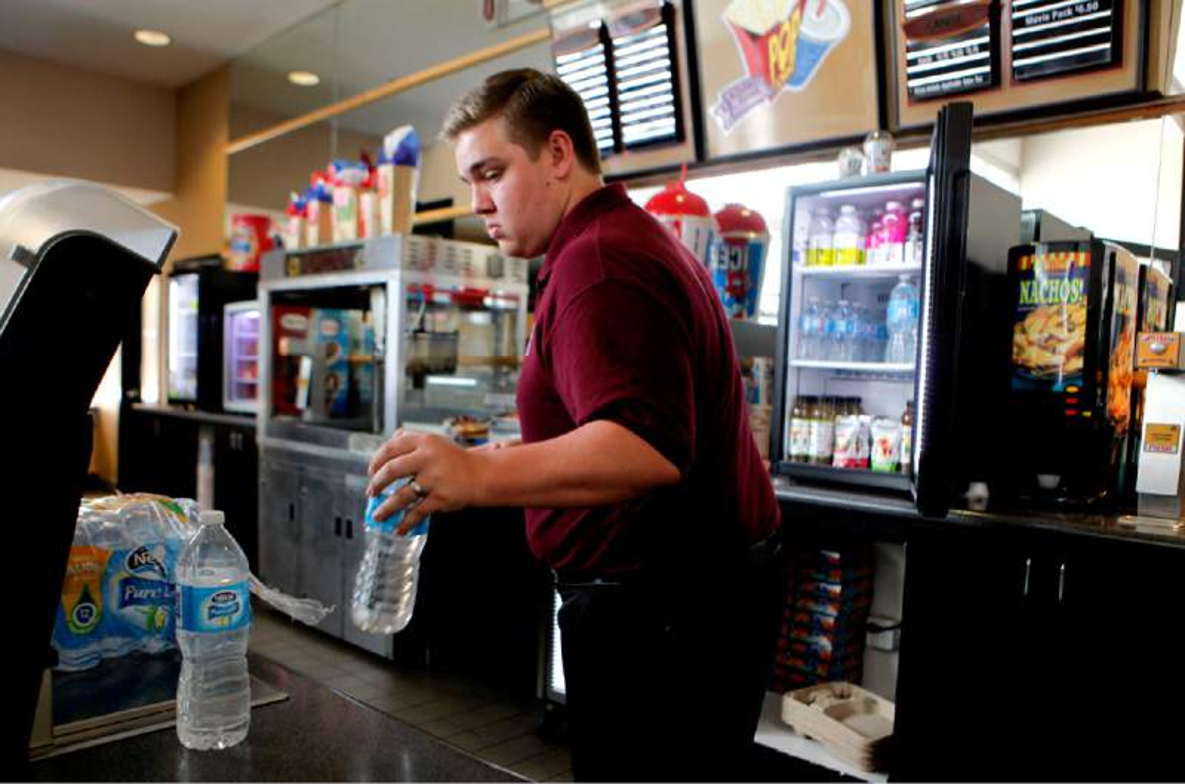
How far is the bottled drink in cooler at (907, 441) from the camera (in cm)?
289.2
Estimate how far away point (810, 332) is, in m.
3.164
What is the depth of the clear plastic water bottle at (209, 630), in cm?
102.0
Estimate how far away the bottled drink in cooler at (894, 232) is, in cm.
296.5
